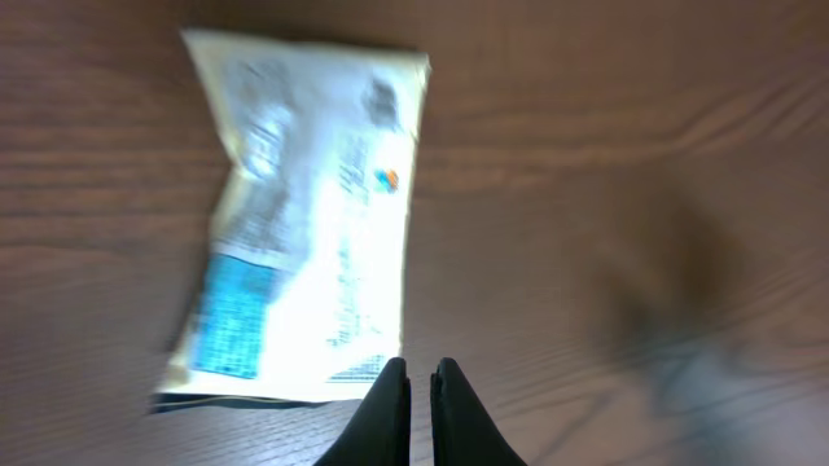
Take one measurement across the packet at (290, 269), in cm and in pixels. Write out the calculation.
Real span ~ 21.2 cm
Endpoints: (281, 399), (307, 44)
Span in the image = sqrt((307 - 281)**2 + (399 - 44)**2) = 356 px
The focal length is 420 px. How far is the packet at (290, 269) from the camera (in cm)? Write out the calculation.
Depth = focal length * real span / span in the image = 420 * 21.2 / 356 = 25.0 cm
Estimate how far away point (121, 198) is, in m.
0.224
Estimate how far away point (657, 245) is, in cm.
35.4
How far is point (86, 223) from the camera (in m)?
0.219
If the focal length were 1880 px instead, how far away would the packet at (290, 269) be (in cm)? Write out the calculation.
Depth = focal length * real span / span in the image = 1880 * 21.2 / 356 = 112.0 cm
